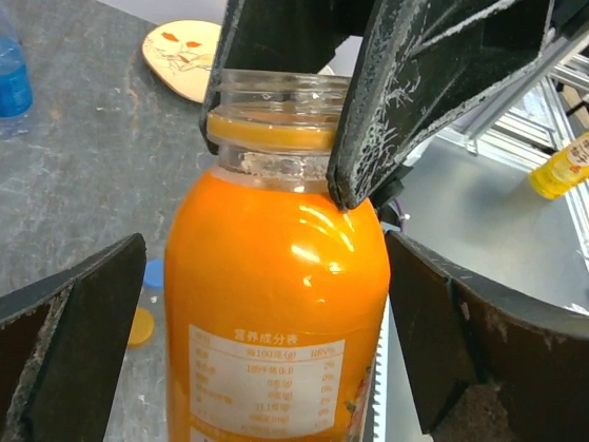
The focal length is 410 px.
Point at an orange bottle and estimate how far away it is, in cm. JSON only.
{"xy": [277, 275], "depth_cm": 8.9}
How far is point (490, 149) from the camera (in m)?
0.81
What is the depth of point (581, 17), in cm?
37.5
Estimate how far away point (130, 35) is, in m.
0.69
